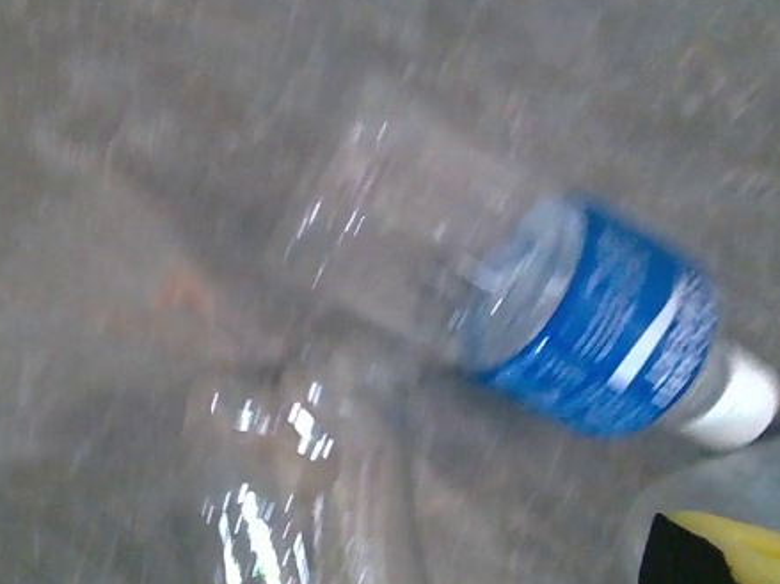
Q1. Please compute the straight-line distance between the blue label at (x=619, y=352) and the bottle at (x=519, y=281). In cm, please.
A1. 3.4

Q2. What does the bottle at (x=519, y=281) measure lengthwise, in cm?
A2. 16.2

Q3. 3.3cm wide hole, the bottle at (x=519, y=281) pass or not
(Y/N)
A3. N.

